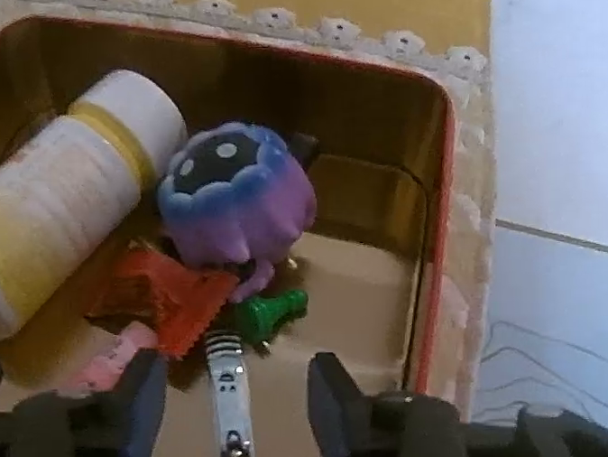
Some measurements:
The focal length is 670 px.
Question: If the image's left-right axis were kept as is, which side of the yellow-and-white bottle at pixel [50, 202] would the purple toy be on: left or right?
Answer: right

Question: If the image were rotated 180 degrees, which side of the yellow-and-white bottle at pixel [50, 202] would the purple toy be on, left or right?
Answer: left

